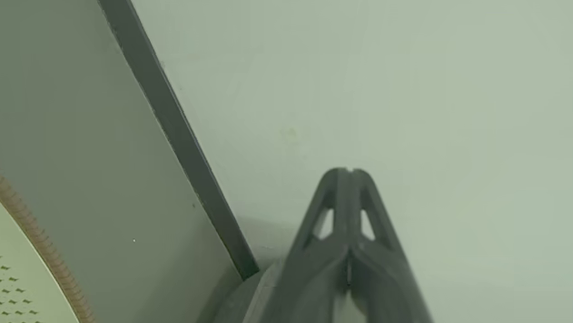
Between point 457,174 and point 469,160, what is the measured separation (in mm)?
32

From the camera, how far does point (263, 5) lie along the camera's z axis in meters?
0.625

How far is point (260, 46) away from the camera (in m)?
0.662

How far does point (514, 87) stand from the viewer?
573 millimetres

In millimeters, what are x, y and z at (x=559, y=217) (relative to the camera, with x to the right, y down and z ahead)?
(438, 91, 652)

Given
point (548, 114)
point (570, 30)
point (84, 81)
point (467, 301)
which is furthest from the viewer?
point (467, 301)

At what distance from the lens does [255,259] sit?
0.915 metres

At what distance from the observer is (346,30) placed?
0.607 m

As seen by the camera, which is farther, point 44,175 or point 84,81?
point 84,81

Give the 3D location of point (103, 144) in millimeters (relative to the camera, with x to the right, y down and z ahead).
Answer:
(-265, -25, 683)

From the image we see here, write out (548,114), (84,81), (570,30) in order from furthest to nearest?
(84,81)
(548,114)
(570,30)

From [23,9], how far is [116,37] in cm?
15.1

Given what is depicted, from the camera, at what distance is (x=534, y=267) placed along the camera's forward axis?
71.6 centimetres

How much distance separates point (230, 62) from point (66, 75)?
8.77 inches

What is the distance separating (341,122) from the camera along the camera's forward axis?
2.250ft

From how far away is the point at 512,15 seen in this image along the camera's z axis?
20.78 inches

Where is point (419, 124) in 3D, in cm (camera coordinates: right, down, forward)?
(20.3, -5.6, 64.6)

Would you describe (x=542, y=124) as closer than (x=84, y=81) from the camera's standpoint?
Yes

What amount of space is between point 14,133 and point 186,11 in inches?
10.97

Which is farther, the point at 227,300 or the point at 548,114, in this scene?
the point at 227,300

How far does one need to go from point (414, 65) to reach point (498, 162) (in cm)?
20.1

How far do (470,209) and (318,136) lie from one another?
0.281 m

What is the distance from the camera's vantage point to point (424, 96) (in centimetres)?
62.1
